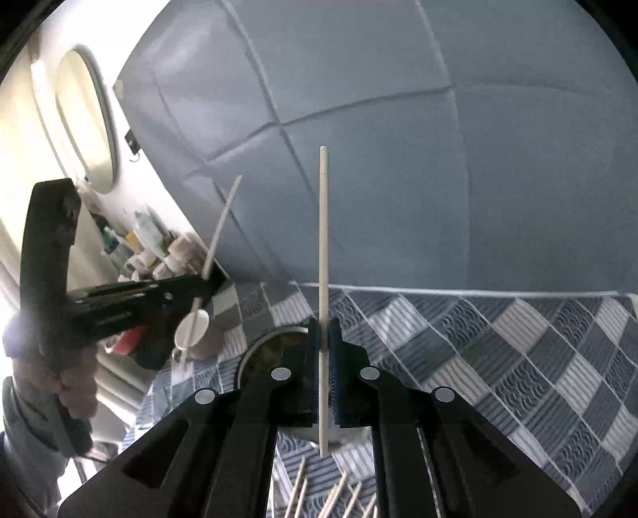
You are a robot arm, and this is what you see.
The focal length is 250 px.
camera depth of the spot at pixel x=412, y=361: 31.7 cm
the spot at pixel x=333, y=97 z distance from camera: 22.4 cm
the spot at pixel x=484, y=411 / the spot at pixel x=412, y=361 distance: 13.5 cm
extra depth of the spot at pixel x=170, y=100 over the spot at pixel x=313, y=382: 21.5 cm
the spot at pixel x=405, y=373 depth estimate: 30.8 cm
